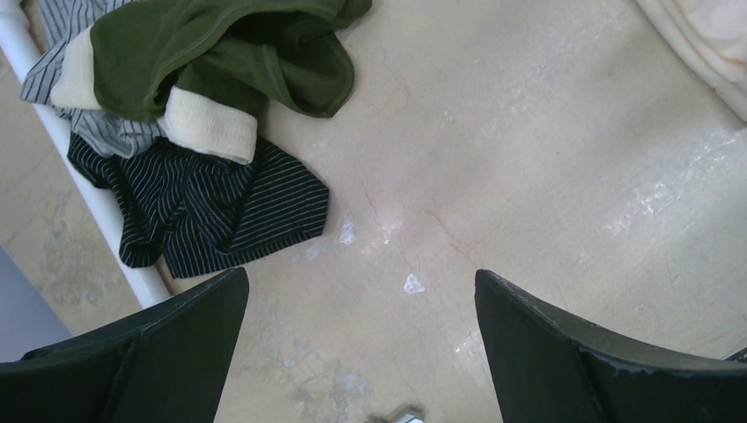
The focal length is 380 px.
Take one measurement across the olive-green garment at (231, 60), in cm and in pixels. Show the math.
Actual size ≈ 20.2 cm
Edges: (93, 60), (350, 60)
Size in pixels = 350 − 93 = 257 px
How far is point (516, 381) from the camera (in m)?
0.104
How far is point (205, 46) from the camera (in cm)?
25.1
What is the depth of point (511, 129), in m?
0.280
